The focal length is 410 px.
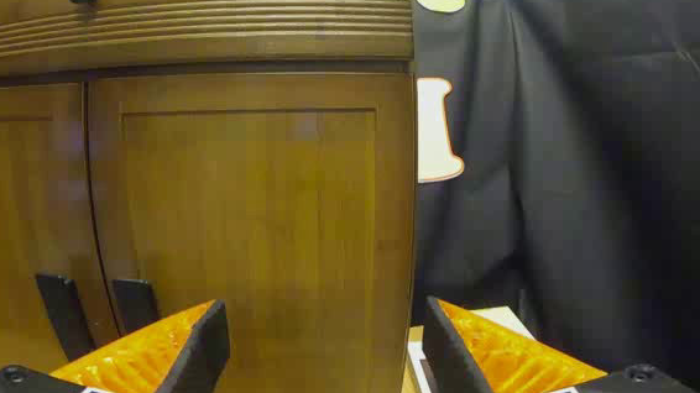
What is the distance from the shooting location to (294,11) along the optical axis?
0.280 metres

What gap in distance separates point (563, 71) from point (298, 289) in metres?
0.943

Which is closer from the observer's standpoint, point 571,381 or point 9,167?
point 571,381

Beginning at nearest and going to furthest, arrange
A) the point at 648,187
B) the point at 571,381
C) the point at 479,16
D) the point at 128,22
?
1. the point at 571,381
2. the point at 128,22
3. the point at 648,187
4. the point at 479,16

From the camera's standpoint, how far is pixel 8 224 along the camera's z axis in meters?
0.277

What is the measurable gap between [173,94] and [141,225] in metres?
0.129

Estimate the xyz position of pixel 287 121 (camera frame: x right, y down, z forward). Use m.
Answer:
(-0.049, -0.066, 0.301)

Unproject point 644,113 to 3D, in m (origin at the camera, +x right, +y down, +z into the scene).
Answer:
(0.655, -0.176, 0.680)

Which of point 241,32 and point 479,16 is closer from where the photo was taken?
point 241,32

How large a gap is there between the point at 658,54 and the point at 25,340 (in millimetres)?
1196

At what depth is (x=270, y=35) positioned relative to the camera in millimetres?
281

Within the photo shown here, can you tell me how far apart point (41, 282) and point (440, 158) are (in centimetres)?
93.4

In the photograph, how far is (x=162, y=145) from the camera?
0.291 m

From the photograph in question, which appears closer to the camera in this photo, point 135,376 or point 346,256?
point 135,376

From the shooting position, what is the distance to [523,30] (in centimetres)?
101.4

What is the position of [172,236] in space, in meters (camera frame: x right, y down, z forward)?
(-0.148, 0.043, 0.311)

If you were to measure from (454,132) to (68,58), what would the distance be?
94.6cm

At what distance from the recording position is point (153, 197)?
300 millimetres

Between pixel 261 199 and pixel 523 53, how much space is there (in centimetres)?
103.1

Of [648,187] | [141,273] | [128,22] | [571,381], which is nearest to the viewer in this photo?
[571,381]

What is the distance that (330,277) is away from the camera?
0.340m

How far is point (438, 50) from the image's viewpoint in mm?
1025

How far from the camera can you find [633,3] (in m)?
0.636
